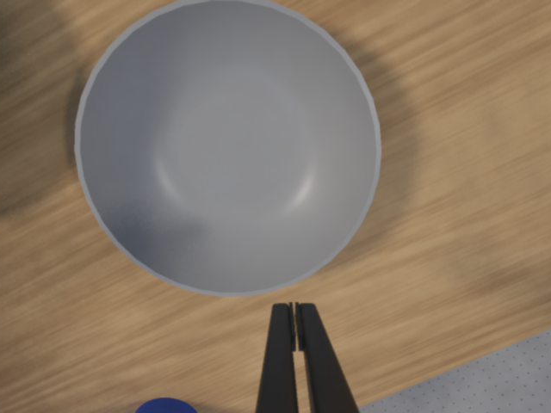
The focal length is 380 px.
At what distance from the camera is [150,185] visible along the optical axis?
0.838ft

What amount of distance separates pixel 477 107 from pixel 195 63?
0.620 feet

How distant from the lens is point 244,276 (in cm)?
25.8

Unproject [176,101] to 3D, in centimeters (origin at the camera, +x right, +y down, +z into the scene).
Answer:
(-6.4, -6.8, 24.6)

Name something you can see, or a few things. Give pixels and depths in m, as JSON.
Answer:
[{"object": "bowl", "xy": [227, 145], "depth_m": 0.258}]

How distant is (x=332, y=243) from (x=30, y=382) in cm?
27.8

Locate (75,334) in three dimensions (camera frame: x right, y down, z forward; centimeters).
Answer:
(-16.0, 10.2, 30.3)

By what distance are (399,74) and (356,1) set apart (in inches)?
2.09

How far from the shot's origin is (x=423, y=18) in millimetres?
243

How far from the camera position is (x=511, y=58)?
0.25 metres

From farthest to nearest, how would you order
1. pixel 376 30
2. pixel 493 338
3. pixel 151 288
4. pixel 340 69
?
1. pixel 493 338
2. pixel 151 288
3. pixel 376 30
4. pixel 340 69

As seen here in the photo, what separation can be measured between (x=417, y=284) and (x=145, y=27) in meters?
0.26

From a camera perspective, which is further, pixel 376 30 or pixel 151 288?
pixel 151 288

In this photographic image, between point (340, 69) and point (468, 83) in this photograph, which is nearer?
point (340, 69)

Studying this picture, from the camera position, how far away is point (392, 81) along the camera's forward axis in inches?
9.99

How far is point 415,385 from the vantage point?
0.64 m

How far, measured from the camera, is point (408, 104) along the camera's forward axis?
0.26m

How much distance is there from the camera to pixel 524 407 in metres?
0.53
